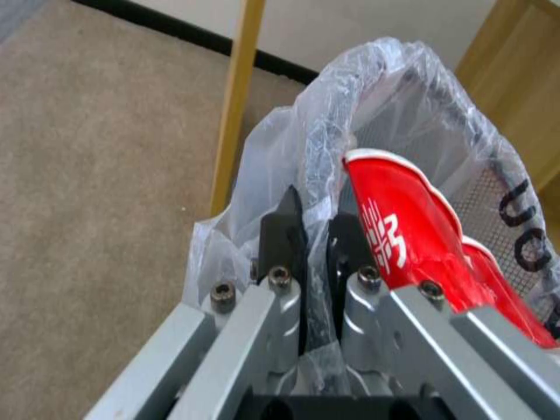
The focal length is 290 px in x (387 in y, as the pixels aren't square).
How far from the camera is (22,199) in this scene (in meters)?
0.506

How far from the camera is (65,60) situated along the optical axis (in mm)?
736

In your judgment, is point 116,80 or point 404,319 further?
point 116,80

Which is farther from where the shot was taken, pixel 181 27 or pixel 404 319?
pixel 181 27

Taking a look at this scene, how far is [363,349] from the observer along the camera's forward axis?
9.3 centimetres

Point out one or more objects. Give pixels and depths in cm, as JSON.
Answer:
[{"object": "glossy red-white paper bowl", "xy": [420, 244], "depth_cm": 13.5}]

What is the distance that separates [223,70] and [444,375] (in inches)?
39.27

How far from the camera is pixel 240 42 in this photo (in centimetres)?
38.1

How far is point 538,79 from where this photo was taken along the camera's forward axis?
61.5cm

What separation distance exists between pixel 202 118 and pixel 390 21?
0.684 metres

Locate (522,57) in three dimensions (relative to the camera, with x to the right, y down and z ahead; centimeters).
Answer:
(55.5, -26.4, 65.3)

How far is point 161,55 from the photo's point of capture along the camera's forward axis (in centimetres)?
89.0

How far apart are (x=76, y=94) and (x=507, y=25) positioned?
3.465 feet

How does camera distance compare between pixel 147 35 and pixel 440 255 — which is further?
pixel 147 35

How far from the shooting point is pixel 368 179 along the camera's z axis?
15.2 cm

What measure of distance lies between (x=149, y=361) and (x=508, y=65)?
2.919 feet

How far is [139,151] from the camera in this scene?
65.3 cm

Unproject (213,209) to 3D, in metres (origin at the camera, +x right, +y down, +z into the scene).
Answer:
(-0.127, -0.003, 0.546)
